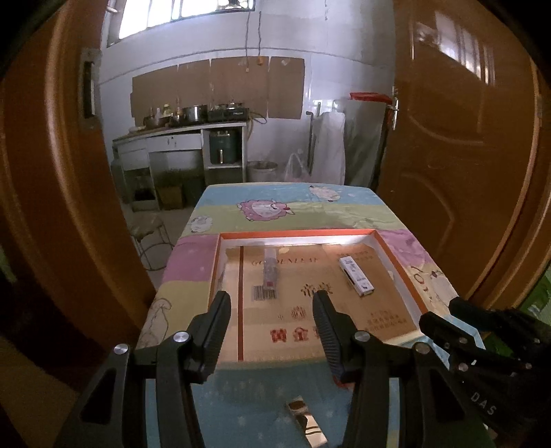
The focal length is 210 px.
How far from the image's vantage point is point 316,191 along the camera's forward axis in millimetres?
604

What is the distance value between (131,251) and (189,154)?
180.2cm

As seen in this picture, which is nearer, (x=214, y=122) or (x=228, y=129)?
(x=214, y=122)

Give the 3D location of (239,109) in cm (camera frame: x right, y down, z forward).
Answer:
(-25.1, -99.0, 136.7)

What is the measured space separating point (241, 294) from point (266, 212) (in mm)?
247

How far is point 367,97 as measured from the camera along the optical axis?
3.912 feet

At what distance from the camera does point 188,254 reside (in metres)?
0.36

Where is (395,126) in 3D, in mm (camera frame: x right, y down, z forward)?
(640, -596, 847)

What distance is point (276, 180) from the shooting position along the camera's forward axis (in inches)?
70.32

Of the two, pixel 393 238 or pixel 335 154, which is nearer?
pixel 393 238

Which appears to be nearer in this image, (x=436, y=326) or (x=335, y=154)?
(x=436, y=326)

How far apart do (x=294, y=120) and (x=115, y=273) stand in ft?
6.85

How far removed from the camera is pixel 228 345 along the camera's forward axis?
0.23 meters

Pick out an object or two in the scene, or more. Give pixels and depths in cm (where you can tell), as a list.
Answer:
- green appliance (224, 146): 159.5 cm
- shallow orange-rimmed cardboard tray (396, 257)
- white printed box (356, 276): 31.1 cm
- clear patterned box (270, 272)

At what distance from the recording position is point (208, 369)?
70mm

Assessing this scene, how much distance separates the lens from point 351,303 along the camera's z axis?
0.942 feet

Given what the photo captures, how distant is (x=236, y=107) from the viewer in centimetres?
138.7

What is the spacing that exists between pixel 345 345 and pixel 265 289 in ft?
0.78
